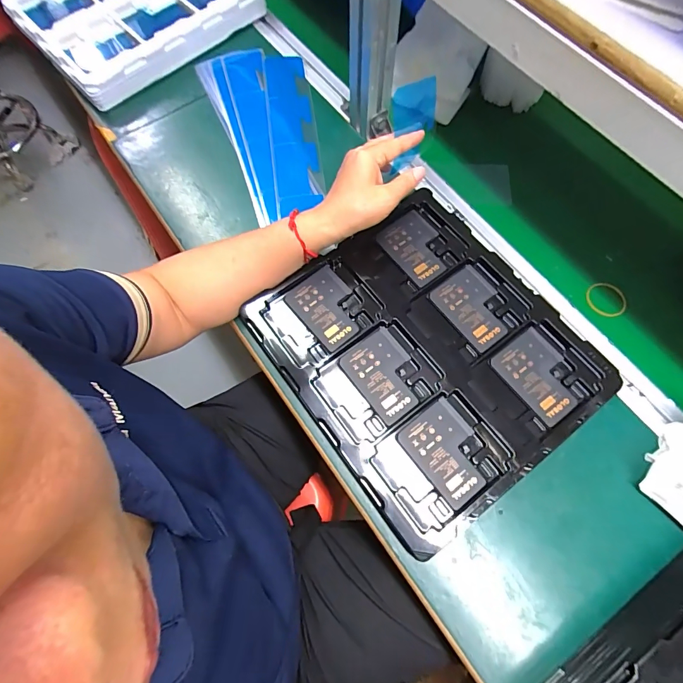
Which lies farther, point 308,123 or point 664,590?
point 308,123

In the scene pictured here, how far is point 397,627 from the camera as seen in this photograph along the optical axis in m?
0.421

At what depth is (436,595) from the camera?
0.362 m

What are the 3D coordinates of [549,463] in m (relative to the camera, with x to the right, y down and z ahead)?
(0.215, 0.126, 0.396)

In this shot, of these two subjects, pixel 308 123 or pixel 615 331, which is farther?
pixel 308 123

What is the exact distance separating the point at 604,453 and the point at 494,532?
144mm

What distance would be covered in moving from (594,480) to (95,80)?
0.824 metres

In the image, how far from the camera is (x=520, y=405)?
1.303 feet

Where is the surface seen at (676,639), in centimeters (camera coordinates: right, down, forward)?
(26.9, 23.9, 30.8)

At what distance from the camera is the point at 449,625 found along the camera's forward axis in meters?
0.354

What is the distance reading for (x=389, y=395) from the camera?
40.4 cm

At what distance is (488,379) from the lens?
40.9 centimetres

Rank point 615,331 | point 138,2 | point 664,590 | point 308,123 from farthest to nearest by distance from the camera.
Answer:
point 138,2 → point 308,123 → point 615,331 → point 664,590

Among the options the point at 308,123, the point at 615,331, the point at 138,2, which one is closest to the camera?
the point at 615,331

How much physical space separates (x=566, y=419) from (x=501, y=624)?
20.3 cm

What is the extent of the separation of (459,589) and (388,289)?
316 millimetres

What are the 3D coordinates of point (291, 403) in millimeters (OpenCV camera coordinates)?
(-55, 69, 427)

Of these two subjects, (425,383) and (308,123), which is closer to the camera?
(425,383)

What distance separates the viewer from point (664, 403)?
16.53 inches

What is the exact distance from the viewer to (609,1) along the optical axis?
29.5 cm

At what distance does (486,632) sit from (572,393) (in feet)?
0.799

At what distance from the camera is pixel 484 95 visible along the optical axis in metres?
0.566

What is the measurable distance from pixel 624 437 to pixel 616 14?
37.9cm
